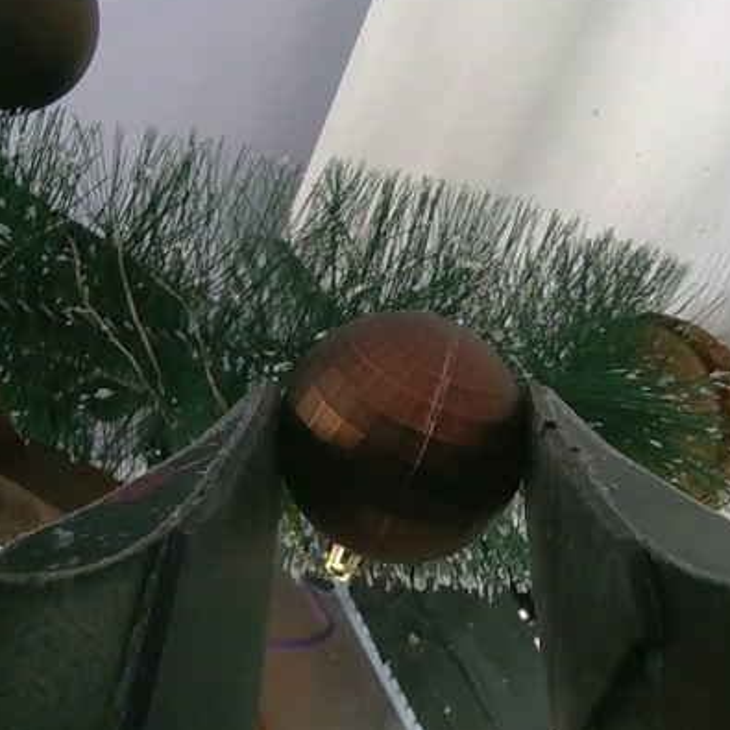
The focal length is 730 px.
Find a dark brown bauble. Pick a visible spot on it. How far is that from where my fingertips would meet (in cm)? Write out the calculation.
Where the fingertips would meet: pixel (410, 402), depth: about 14.9 cm
Dark brown bauble: pixel (401, 437), depth: about 12.0 cm
Forward = object depth - fingertip depth = 12.0 - 14.9 = -2.9 cm
Right of the fingertips: about -0.1 cm
Down from the fingertips: about 0.2 cm
Distance = sqrt(forward^2 + right^2 + down^2) = sqrt((-2.9)^2 + (-0.1)^2 + 0.2^2) = 2.9 cm
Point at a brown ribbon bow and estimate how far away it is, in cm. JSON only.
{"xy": [12, 483], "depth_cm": 15.2}
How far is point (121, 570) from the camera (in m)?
0.062
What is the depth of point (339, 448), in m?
0.121
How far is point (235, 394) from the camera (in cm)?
19.4
